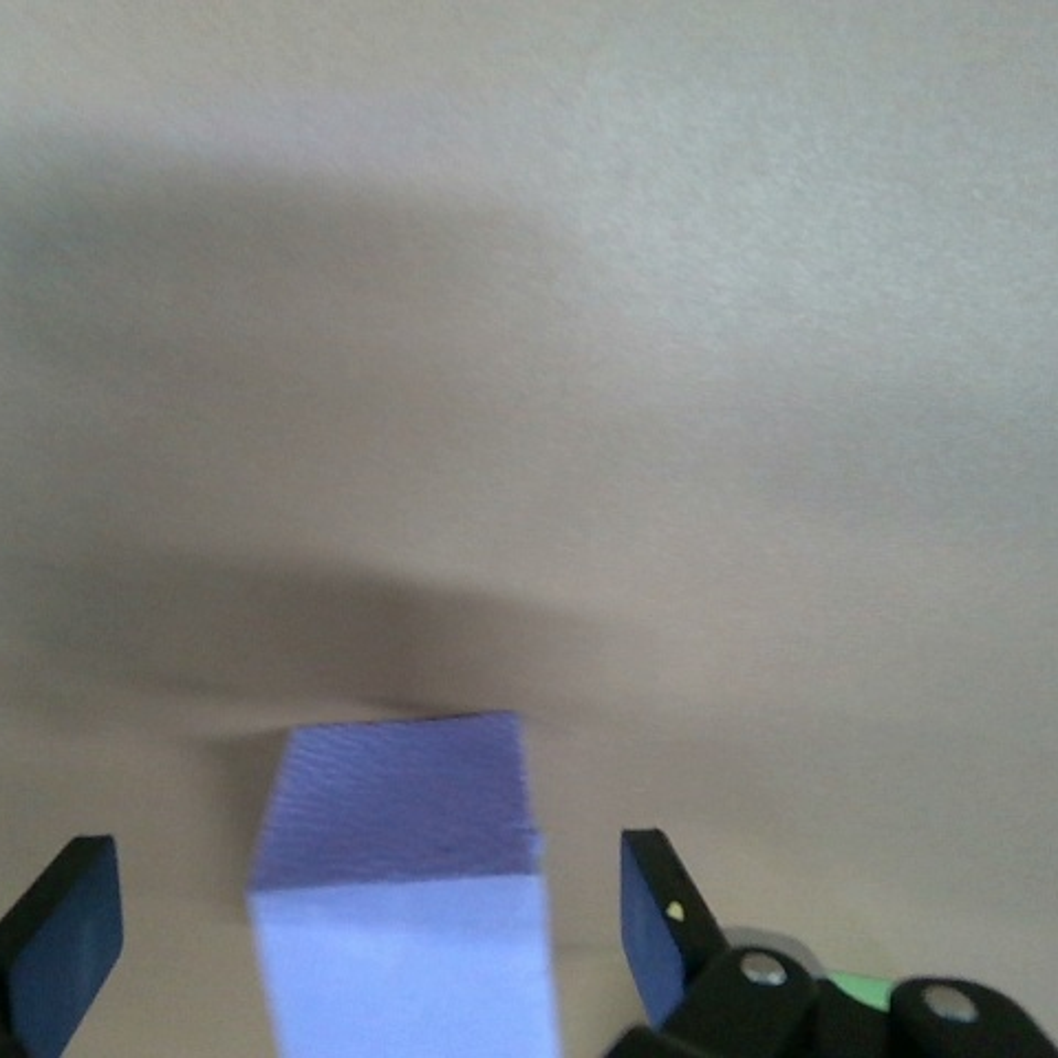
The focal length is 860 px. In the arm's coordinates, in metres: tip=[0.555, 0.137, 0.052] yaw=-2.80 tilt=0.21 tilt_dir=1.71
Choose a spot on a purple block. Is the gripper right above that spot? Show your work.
Purple block: at (395, 898)
Going straight down, the gripper lands at: (392, 697)
Error right in the picture ~ 0.004 m
Error up in the picture ~ -0.013 m
Picture right, in the arm's axes = (cos(yaw), sin(yaw)) = (cos(-2.80), sin(-2.80)) = (-0.942, -0.335)
Picture up, in the arm's axes = (-sin(yaw), cos(yaw)) = (0.335, -0.942)
Move = error right * picture right + error up * picture up = 0.004 * (-0.942, -0.335) + (-0.013) * (0.335, -0.942) = (-0.008, 0.011) m
New position = tip + move = (0.555, 0.137) + (-0.008, 0.011) = (0.547, 0.148) m
Length of the move = sqrt((-0.008)**2 + 0.011**2) = 0.014 m
Lined up (within 0.02 m)? 0.014 < 0.02, so yes
